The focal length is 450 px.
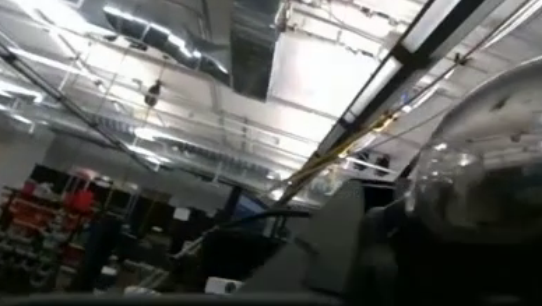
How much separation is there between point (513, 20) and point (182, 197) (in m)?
4.047

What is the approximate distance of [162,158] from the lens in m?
5.407

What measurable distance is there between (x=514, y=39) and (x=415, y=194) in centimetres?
330.2

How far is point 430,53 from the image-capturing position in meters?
1.855

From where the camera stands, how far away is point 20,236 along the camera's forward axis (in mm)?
5460

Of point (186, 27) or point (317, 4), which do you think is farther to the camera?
point (186, 27)

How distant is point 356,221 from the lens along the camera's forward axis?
8.0cm

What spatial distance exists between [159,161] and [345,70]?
2.693 m

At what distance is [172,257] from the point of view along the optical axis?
1.035 meters

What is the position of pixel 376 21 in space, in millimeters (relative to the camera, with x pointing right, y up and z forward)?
(709, 883, 2928)

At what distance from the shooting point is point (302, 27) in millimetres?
3245

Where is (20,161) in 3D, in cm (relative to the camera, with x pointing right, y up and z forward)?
(-268.8, -7.5, 533.1)

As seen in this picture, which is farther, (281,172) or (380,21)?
(281,172)

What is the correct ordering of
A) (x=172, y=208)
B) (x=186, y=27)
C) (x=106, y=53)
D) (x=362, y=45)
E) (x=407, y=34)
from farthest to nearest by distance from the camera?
1. (x=172, y=208)
2. (x=106, y=53)
3. (x=186, y=27)
4. (x=362, y=45)
5. (x=407, y=34)

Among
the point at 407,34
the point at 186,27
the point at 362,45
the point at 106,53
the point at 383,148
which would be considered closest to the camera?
the point at 407,34

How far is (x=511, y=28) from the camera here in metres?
2.750

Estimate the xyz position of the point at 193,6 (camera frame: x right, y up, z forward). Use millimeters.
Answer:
(-577, 1112, 3461)

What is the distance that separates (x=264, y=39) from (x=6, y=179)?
3513 mm

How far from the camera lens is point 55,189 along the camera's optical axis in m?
5.493

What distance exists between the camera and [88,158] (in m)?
5.527

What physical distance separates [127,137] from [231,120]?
46.25 inches

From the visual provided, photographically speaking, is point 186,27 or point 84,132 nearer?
point 186,27

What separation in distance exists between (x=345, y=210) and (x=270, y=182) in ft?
17.112
